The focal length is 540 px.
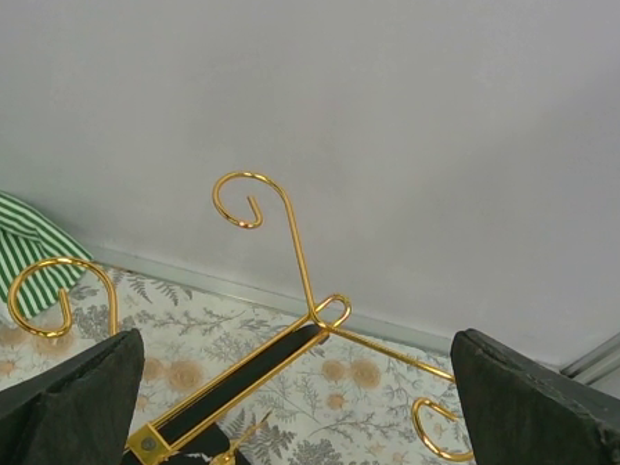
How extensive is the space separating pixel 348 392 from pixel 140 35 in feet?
1.42

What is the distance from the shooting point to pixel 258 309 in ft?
2.19

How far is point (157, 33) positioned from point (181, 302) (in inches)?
12.40

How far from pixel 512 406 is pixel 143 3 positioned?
42.5 cm

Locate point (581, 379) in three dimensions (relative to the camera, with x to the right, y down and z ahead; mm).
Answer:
(375, 203, 735)

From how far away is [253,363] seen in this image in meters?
0.32

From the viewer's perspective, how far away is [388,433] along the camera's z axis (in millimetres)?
609

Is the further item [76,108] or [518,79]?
[76,108]

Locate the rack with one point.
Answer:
(310, 306)

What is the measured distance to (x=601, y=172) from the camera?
50.4cm

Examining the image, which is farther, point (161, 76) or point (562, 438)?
point (161, 76)

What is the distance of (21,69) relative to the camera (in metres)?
0.49

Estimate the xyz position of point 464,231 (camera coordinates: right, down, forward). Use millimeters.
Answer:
(164, 0, 581)

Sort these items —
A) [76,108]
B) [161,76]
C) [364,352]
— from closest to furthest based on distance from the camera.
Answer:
[161,76] < [76,108] < [364,352]

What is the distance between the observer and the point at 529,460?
97 millimetres

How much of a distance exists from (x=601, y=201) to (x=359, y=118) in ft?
0.83

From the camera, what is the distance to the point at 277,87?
1.559ft

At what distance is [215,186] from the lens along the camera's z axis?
57.2 cm
